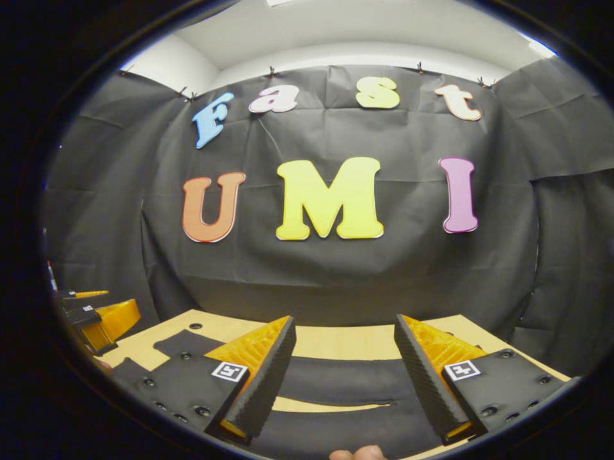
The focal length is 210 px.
A straight line from the surface at column 253, row 306 to the surface at column 513, row 233 would be 43.4 in long.
The distance between the camera and the surface at column 499, row 219 comes out to 21.7 in.
The surface at column 462, row 167 is at a depth of 23.0 in.
A straight line from the surface at column 499, row 219 to the surface at column 323, row 290 would be 30.0 in long.
The estimated depth of the surface at column 224, row 292 from the camera is 27.6 in.
The surface at column 513, row 233 is at a depth of 20.7 in.
Judging by eye, the surface at column 323, row 290 is 27.2 in from the camera.
